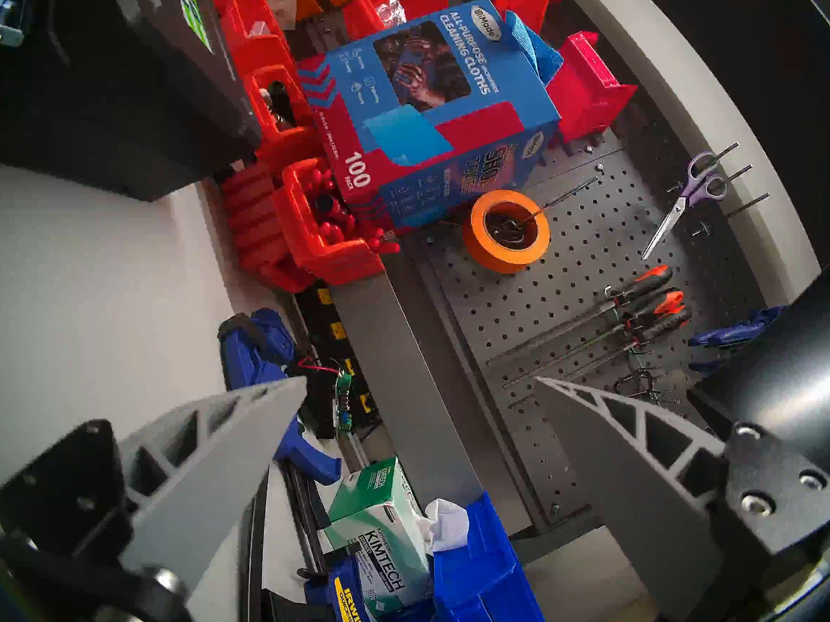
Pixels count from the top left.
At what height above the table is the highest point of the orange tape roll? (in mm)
374 mm

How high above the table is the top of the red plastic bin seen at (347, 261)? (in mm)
143 mm

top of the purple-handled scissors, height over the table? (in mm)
650 mm

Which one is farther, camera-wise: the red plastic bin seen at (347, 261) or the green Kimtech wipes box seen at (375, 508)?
the red plastic bin

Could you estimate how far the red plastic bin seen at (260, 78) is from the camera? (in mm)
363 mm

